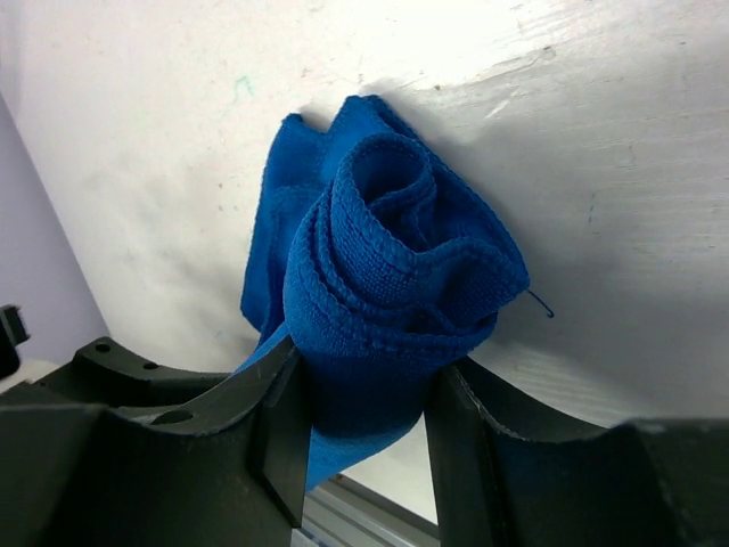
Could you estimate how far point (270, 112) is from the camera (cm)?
19.3 centimetres
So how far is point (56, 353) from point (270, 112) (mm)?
617 millimetres
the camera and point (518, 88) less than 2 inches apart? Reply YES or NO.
NO
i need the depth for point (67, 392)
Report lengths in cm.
23.7 centimetres
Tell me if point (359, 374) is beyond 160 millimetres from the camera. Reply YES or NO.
NO
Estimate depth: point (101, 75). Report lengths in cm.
30.7 centimetres
